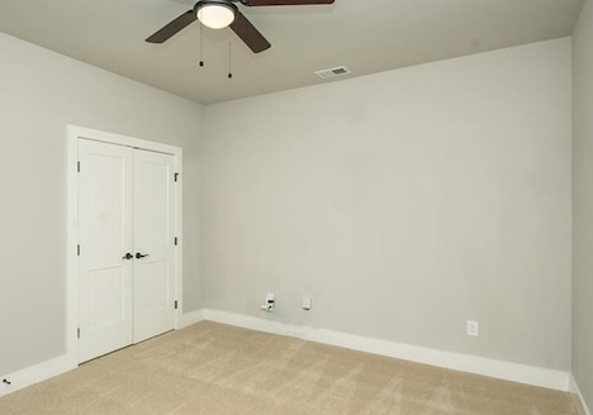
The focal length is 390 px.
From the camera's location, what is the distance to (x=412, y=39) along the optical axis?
3.29 m

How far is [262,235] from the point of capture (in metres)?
4.68

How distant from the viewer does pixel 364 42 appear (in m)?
3.30

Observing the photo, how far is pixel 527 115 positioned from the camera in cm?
348

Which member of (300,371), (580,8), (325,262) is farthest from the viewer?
(325,262)

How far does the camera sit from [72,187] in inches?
134

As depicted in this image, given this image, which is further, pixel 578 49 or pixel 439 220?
pixel 439 220

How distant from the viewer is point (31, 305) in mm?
3076

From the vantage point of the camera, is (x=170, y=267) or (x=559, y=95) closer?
(x=559, y=95)

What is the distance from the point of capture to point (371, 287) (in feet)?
13.3

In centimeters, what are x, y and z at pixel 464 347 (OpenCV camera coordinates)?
(149, 126, 368)

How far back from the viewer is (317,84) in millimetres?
4329

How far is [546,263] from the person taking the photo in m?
3.42

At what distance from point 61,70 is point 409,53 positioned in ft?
10.3

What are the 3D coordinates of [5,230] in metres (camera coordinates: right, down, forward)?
(-2.35, 0.19, 2.90)

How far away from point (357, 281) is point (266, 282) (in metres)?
1.13

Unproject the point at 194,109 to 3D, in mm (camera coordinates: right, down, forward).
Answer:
(-1340, -1280, 4939)

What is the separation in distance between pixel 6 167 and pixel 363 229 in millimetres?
3295

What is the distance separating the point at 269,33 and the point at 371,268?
245 cm

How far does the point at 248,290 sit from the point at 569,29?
3.90 metres

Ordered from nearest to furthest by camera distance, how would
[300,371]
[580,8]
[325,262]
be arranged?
[580,8], [300,371], [325,262]

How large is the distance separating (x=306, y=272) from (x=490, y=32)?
2.81m

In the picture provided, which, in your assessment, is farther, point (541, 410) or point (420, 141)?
point (420, 141)
